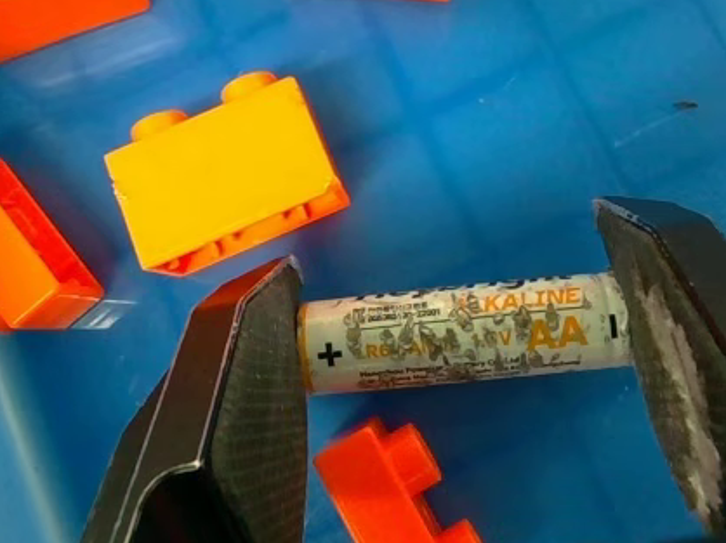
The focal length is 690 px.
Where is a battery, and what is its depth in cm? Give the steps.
Position in the image: (544, 325)
Endpoints: (301, 348), (626, 318)
Span in the image = sqrt((626 - 301)^2 + (348 - 318)^2) = 326 px
Physical span ≈ 4.6 cm
Depth = focal length * physical span / span in the image = 690 * 4.6 / 326 = 9.7 cm
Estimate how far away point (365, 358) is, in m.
0.098
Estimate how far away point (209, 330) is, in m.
0.082
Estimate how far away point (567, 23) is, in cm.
11.8
